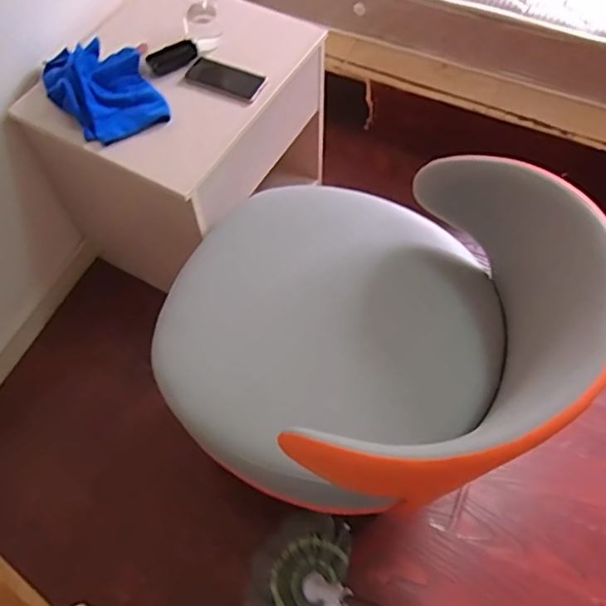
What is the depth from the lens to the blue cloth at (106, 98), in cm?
116.0
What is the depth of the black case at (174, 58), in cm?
123.6
